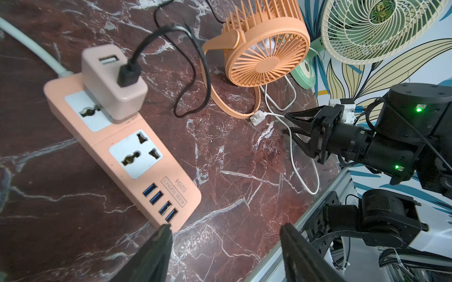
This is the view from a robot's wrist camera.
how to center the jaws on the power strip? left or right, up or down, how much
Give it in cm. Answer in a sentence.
In the plane perpendicular to the gripper's axis, the tool must move to align with the power strip by 9.0cm left and 1.7cm up.
